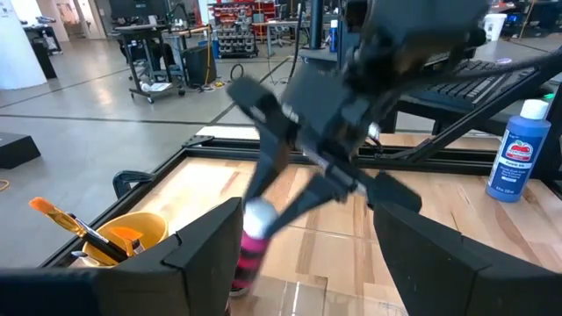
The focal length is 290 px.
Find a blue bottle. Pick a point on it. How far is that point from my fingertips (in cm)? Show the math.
Where the fingertips would meet: at (309, 210), depth ≈ 11.0 cm
Blue bottle: at (528, 125), depth ≈ 41.4 cm
Ahead = object depth - fingertip depth = 41.4 - 11.0 = 30.4 cm
Right of the fingertips ≈ 35.0 cm
Down from the fingertips ≈ -7.0 cm
Total distance = sqrt(ahead^2 + right^2 + down^2) = sqrt(30.4^2 + 35.0^2 + (-7.0)^2) = 46.9 cm
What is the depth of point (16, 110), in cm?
390.0
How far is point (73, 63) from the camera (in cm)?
564.2
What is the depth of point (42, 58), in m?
4.984
